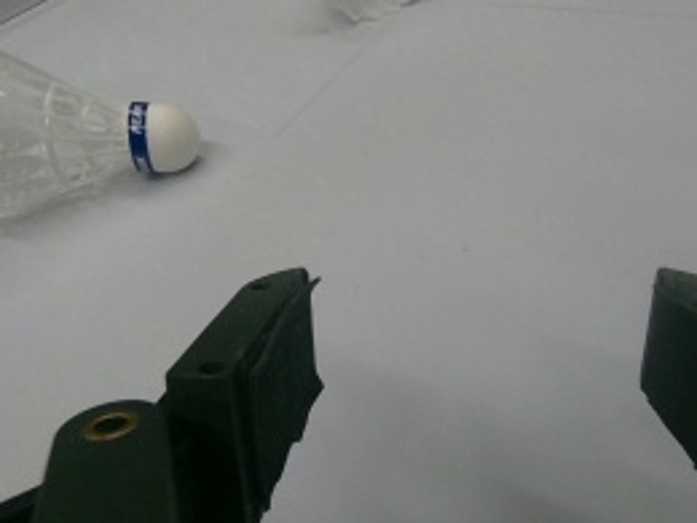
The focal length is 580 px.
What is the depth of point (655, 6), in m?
0.278
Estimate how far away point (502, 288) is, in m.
0.168
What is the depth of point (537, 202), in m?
0.191
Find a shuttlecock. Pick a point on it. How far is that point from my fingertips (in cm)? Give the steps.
Where the fingertips would meet: pixel (478, 339), depth ≈ 11.2 cm
Shuttlecock: pixel (28, 135), depth ≈ 19.4 cm
Forward = object depth − fingertip depth = 19.4 − 11.2 = 8.2 cm
Right of the fingertips ≈ -14.5 cm
Down from the fingertips ≈ -6.2 cm
Straight-line distance = √(forward² + right² + down²) = √(8.2² + (-14.5)² + (-6.2)²) = 17.8 cm
